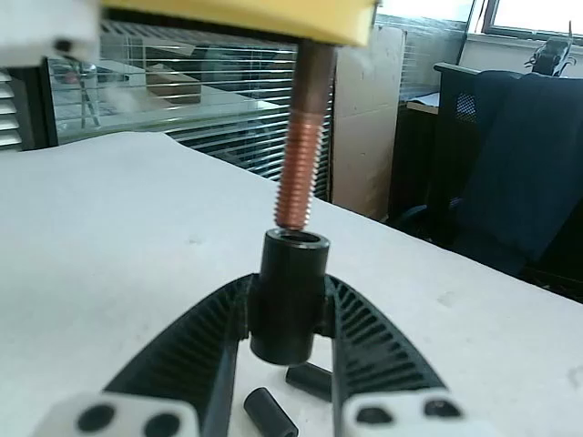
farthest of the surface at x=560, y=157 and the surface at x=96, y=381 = surface at x=560, y=157
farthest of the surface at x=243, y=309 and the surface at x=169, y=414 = surface at x=243, y=309
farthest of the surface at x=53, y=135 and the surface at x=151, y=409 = surface at x=53, y=135
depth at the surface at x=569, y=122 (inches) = 22
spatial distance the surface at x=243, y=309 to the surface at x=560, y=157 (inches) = 24
